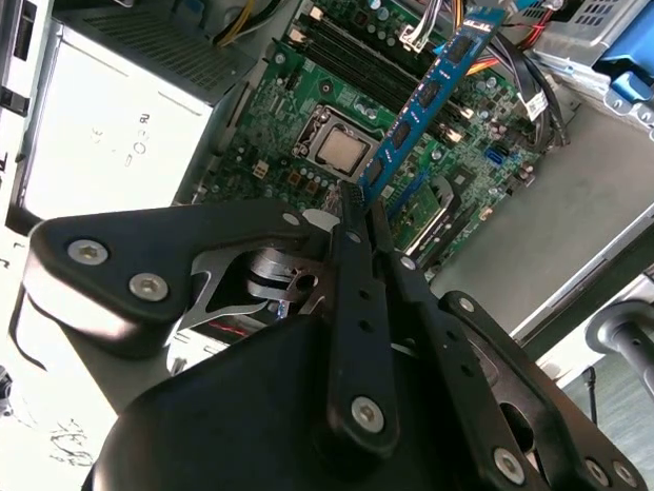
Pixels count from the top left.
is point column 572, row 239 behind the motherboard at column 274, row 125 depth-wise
no
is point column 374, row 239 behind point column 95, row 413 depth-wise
yes
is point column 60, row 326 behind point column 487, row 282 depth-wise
no
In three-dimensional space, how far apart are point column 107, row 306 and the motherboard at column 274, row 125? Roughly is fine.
0.31 metres
